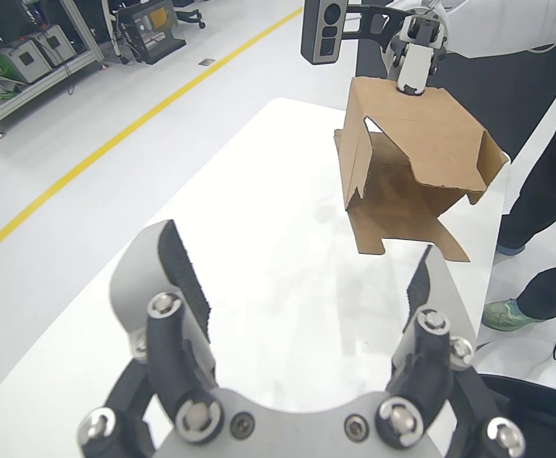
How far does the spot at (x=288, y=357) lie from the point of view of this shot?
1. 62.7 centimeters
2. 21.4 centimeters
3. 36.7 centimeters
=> 3. 36.7 centimeters
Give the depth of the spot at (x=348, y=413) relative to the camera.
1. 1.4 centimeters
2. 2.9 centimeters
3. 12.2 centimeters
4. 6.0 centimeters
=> 4. 6.0 centimeters
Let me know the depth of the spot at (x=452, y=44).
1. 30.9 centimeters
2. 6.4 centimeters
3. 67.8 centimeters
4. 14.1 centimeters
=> 1. 30.9 centimeters
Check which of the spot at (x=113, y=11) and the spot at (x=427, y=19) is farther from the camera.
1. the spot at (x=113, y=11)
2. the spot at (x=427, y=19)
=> 1. the spot at (x=113, y=11)
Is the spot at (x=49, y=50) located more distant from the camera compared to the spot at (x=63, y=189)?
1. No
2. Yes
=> 2. Yes
